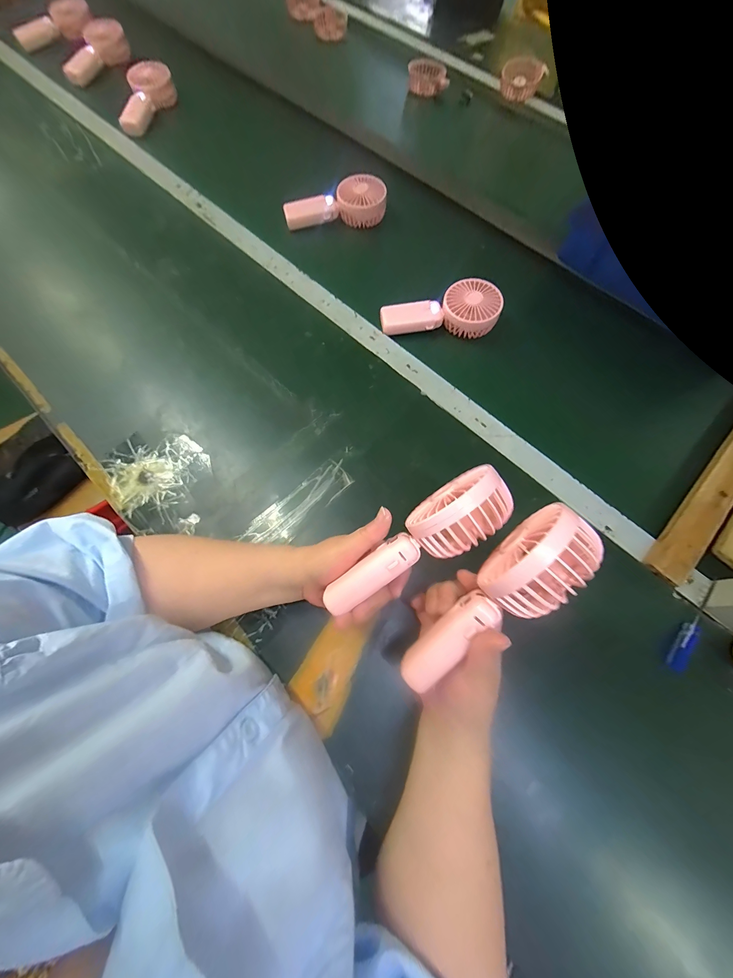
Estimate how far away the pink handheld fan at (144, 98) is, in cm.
68.7
